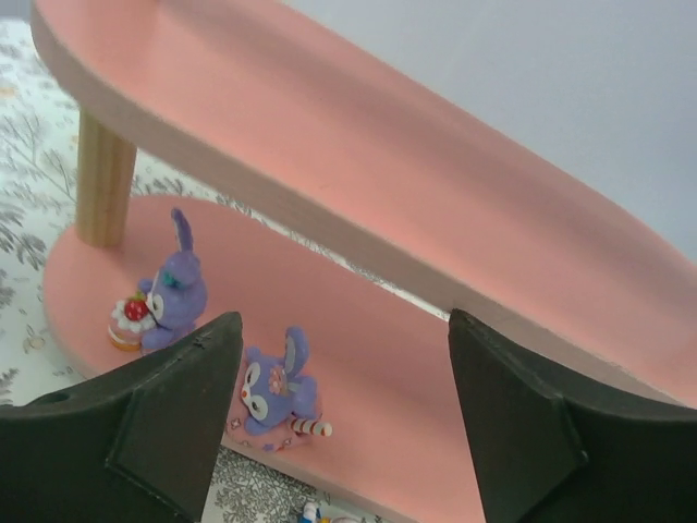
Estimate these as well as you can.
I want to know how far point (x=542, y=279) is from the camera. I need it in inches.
6.5 in.

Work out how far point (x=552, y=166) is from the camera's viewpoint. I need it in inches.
11.0 in.

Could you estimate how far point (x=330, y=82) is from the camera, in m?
0.204 m.

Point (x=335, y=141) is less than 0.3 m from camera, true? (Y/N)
Y.

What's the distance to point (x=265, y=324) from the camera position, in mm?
301 mm.

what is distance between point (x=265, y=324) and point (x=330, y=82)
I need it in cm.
16.9 cm.

